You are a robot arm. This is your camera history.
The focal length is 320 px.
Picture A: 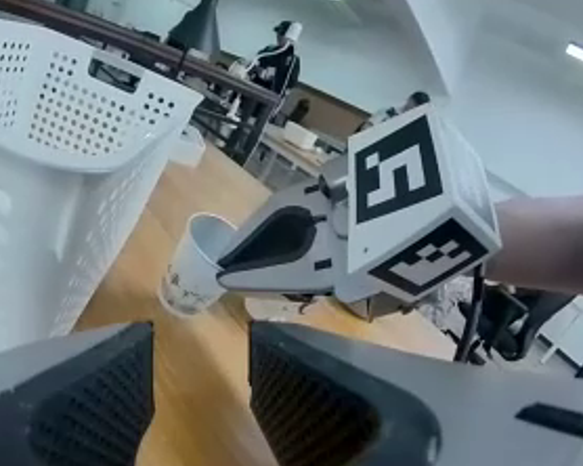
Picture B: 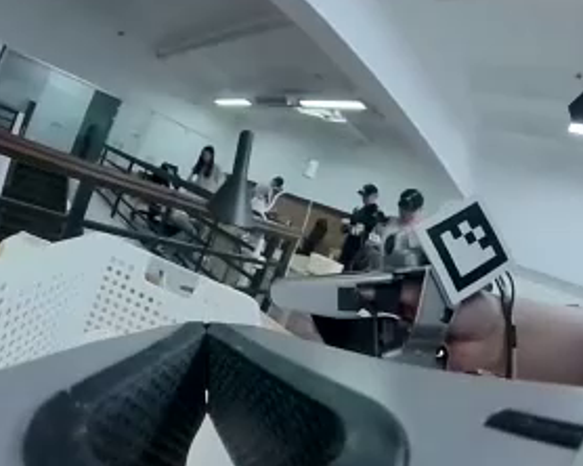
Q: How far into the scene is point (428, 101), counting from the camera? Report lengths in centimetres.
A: 282.1 cm
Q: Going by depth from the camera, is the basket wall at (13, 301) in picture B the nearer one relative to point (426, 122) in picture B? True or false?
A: true
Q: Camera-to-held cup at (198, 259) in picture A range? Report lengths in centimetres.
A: 26.1 cm
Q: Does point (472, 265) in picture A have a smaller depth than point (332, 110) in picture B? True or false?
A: true
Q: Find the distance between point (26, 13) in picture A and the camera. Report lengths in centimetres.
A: 61.0 cm
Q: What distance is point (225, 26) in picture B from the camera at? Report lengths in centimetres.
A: 392.4 cm
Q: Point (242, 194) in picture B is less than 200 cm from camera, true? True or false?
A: true
